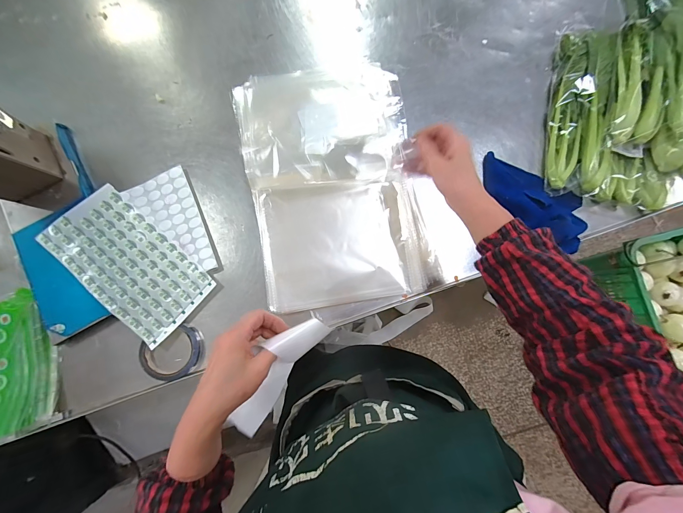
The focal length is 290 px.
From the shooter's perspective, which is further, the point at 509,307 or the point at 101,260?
the point at 101,260

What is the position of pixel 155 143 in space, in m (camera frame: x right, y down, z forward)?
(-0.350, -0.212, 0.553)

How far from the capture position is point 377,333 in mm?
1146

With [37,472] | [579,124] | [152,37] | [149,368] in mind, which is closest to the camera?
[149,368]

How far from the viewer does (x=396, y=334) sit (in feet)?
3.856

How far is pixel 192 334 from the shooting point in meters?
0.479

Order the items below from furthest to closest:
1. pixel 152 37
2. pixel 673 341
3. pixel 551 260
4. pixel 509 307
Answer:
1. pixel 673 341
2. pixel 152 37
3. pixel 509 307
4. pixel 551 260

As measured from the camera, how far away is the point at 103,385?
47.0cm

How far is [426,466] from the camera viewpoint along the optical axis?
0.735ft

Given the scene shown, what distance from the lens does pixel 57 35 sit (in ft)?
1.968

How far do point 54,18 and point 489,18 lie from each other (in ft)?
2.951

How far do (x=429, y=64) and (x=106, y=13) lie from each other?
670 millimetres

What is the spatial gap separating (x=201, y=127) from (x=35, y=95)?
320mm

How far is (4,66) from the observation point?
1.888ft

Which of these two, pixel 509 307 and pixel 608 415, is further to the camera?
pixel 509 307

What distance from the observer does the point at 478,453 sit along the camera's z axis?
0.223m

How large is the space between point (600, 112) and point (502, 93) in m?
0.166

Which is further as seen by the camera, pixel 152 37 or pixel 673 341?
pixel 673 341

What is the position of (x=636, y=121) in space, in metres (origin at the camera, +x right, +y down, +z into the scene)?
(0.490, -0.224, 0.488)

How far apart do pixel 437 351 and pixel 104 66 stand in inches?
50.99

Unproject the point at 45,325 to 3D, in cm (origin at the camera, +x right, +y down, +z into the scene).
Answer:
(-46.4, 10.8, 46.1)

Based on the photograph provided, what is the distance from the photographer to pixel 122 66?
0.586 m

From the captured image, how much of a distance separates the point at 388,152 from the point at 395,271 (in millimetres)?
206
